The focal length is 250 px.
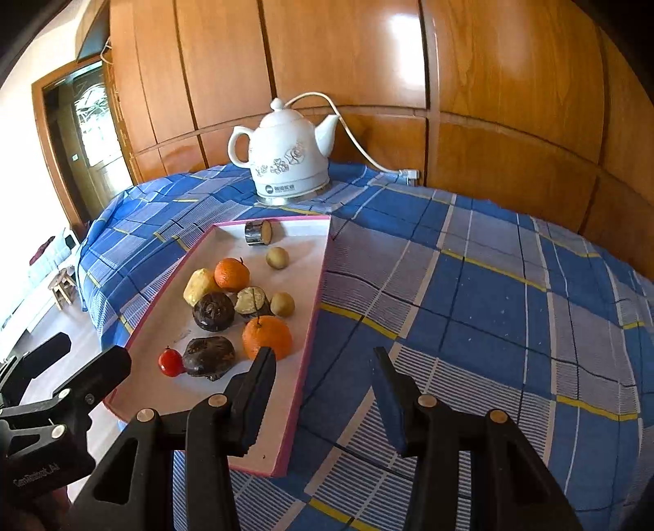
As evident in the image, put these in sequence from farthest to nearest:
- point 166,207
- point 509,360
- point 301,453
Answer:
point 166,207 → point 509,360 → point 301,453

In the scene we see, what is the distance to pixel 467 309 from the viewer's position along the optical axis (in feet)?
0.767

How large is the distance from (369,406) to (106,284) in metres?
0.446

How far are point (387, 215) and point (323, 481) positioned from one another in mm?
355

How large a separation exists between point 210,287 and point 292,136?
0.290 metres

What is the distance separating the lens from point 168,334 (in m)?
0.239

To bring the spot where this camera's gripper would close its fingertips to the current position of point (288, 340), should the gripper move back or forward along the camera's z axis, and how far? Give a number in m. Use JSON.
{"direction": "forward", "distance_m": 0.068}

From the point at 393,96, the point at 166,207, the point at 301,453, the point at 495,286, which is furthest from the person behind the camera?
the point at 166,207

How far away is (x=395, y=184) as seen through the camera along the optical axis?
46.5 cm

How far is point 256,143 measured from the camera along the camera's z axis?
0.391m

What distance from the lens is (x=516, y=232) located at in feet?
1.062

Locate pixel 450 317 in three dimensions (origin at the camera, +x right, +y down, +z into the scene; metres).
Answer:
(0.130, 0.033, 0.229)

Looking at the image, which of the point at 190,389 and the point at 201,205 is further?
the point at 201,205

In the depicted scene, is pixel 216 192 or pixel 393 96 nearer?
pixel 393 96

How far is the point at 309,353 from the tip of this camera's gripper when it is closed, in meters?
0.072

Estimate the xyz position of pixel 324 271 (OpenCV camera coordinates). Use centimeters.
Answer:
(0.3, -1.4, 26.1)

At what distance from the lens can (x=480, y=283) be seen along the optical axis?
257 millimetres

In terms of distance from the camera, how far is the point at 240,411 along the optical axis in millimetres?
69

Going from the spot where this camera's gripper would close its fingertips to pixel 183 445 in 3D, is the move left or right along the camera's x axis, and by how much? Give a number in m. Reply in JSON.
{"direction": "left", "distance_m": 0.045}

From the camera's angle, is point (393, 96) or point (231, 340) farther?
point (393, 96)

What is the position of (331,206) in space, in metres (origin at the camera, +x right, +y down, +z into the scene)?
(0.015, -0.129, 0.399)

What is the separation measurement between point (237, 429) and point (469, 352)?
0.691ft

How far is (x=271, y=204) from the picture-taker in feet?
1.481

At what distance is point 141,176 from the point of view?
111.2cm

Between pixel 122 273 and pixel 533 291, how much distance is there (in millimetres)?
634

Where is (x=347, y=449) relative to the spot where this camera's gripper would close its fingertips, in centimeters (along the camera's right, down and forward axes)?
(1.7, 7.9, 1.9)

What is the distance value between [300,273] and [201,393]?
0.169 meters
